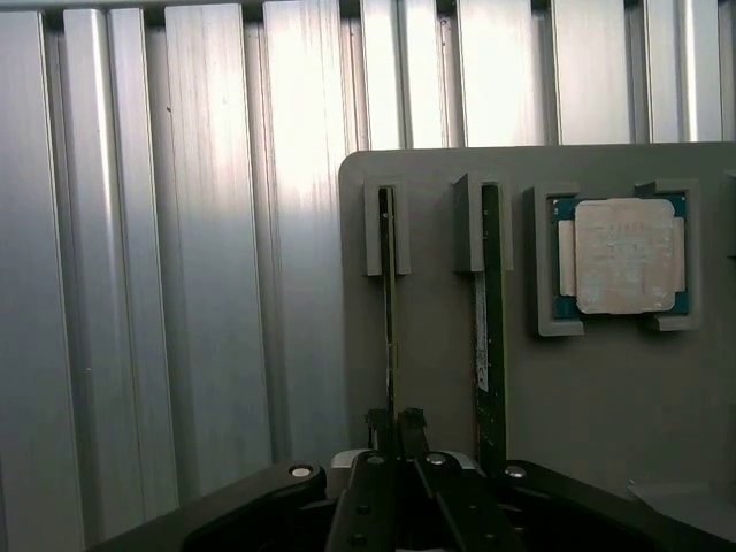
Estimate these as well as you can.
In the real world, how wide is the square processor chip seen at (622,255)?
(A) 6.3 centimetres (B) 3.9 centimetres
(B)
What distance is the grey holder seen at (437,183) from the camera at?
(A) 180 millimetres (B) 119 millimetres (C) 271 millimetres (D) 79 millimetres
(A)
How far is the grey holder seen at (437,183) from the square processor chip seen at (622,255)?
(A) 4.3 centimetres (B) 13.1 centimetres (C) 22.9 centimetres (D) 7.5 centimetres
(D)
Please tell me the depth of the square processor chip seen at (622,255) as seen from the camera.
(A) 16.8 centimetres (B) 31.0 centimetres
(A)
